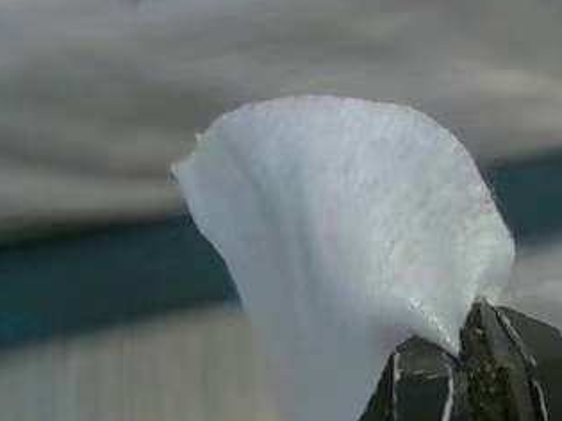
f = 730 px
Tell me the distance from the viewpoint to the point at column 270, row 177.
About 5 in.
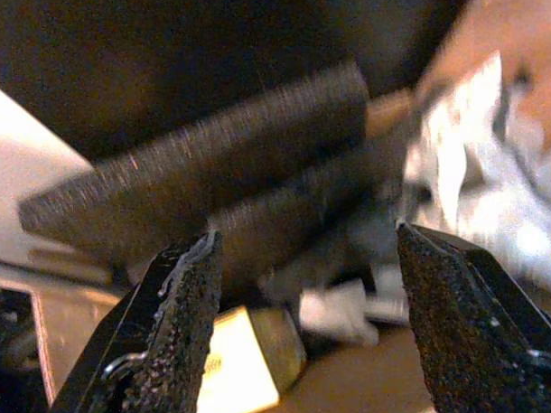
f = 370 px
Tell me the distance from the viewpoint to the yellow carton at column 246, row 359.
About 11 in.
